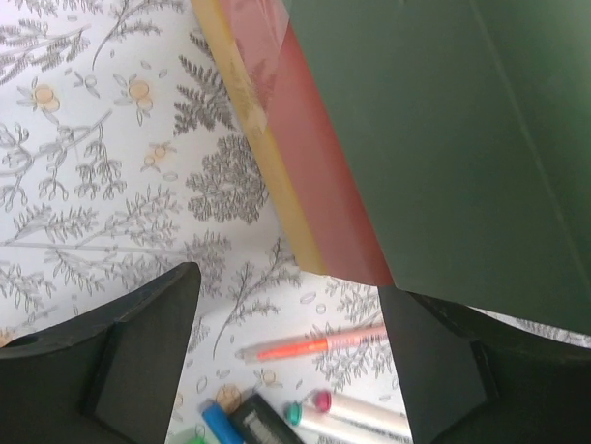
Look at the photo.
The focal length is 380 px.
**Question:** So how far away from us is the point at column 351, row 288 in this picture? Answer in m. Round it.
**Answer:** 0.26

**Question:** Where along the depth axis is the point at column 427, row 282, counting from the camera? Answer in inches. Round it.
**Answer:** 4

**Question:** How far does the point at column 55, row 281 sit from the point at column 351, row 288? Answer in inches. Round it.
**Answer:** 7

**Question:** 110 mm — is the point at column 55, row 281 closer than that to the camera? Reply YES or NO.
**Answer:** NO

